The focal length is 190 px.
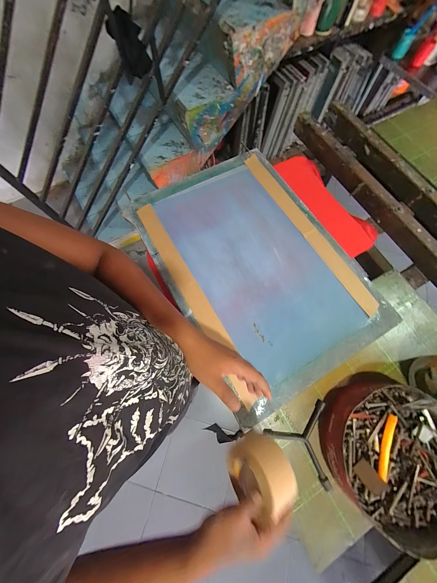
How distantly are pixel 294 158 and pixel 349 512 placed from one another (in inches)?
37.34

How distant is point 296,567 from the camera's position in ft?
3.692

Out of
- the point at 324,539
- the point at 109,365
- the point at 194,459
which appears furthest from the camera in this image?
the point at 194,459

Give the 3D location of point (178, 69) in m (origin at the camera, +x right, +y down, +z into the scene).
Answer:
(-0.195, -1.082, 0.943)

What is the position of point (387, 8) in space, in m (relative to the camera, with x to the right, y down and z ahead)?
(1.042, -1.750, 1.195)

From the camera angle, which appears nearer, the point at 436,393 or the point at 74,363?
the point at 74,363

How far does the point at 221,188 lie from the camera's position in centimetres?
59.7

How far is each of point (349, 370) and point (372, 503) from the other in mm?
247

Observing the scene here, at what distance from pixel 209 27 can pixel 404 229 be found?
4.040 feet

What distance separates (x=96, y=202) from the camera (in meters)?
1.481

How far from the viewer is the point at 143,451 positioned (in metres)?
0.277

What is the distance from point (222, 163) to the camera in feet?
2.026

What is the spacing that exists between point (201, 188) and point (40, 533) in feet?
2.233

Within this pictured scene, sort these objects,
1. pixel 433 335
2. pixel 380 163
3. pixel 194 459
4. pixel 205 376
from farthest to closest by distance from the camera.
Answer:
pixel 194 459 > pixel 380 163 > pixel 433 335 > pixel 205 376

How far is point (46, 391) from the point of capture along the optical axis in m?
0.162

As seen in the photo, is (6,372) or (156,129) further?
(156,129)

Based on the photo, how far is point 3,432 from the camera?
0.132 metres

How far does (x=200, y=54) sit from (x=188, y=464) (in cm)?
225.2

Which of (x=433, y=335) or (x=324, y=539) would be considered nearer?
(x=324, y=539)

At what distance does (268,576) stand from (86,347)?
194.1cm

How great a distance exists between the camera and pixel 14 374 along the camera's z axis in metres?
0.144

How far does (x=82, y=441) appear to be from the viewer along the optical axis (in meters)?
0.186

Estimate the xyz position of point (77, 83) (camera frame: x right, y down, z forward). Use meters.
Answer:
(-0.918, -1.356, 1.264)
